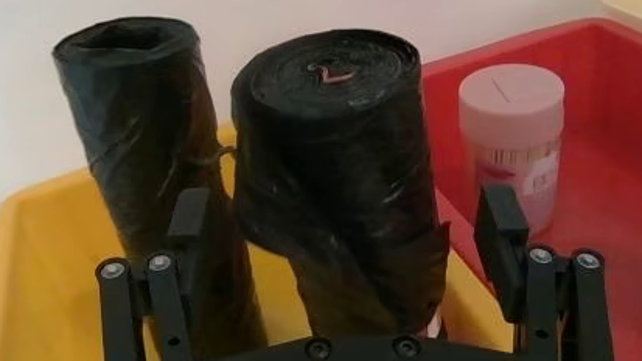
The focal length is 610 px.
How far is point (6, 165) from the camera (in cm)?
36.8
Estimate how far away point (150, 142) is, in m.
0.200
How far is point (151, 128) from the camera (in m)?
0.198
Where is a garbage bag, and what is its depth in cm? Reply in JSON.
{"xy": [131, 70], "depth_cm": 18.8}
